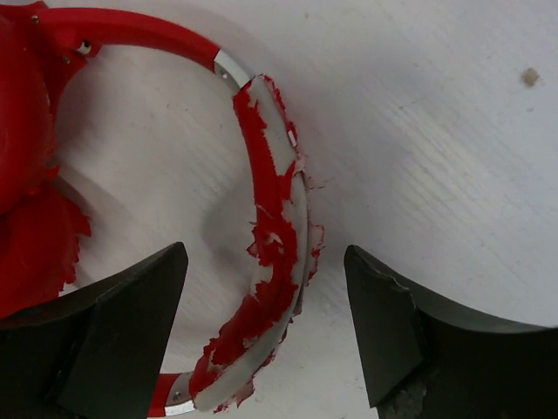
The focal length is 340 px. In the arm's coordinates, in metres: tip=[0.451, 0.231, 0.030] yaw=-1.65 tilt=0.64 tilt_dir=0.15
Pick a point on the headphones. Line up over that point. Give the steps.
Headphones: at (270, 217)
Where the gripper would land: (264, 252)
Error right in the image: about 0.008 m
Error up in the image: about 0.023 m
Image right, in the arm's axes = (cos(yaw), sin(yaw)) = (cos(-1.65), sin(-1.65)) = (-0.079, -0.997)
Image up, in the arm's axes = (-sin(yaw), cos(yaw)) = (0.997, -0.079)
Move = error right * image right + error up * image up = 0.008 * (-0.079, -0.997) + 0.023 * (0.997, -0.079) = (0.022, -0.010) m
New position = tip + move = (0.451, 0.231) + (0.022, -0.010) = (0.473, 0.221) m
Length of the move = sqrt(0.022^2 + (-0.010)^2) = 0.024 m
Lined up before moving (within 0.02 m)? 0.024 >= 0.02, so no
